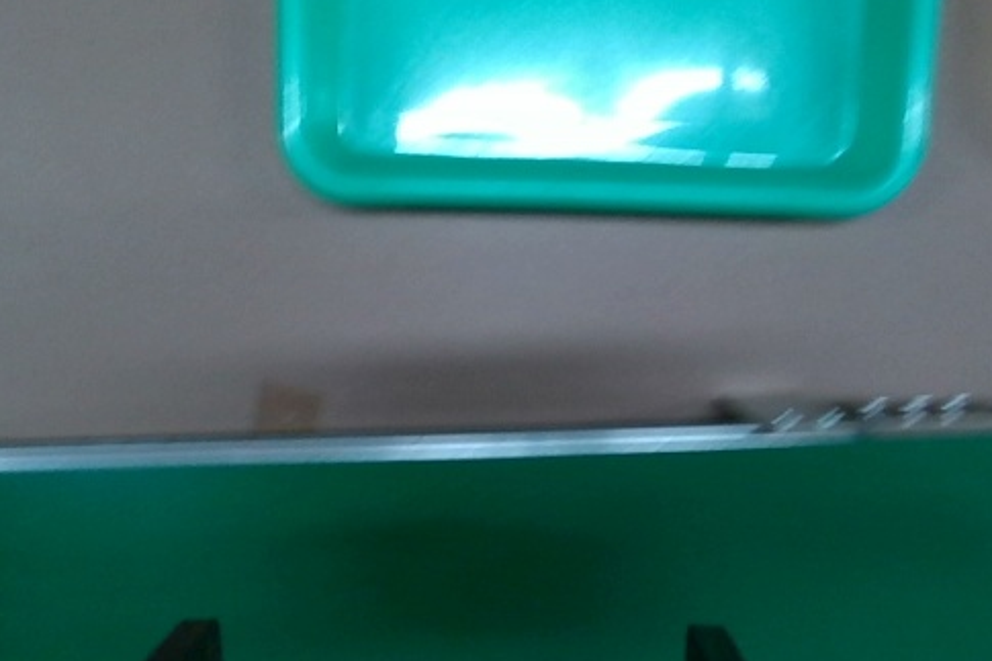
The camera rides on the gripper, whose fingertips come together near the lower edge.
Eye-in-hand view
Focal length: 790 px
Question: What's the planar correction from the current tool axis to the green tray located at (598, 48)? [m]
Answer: right by 0.048 and up by 0.167

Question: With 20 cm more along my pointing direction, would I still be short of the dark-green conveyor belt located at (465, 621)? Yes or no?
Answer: No

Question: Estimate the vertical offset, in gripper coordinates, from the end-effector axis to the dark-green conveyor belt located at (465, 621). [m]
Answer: down by 0.050

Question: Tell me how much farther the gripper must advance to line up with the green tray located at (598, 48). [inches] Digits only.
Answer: 7.1

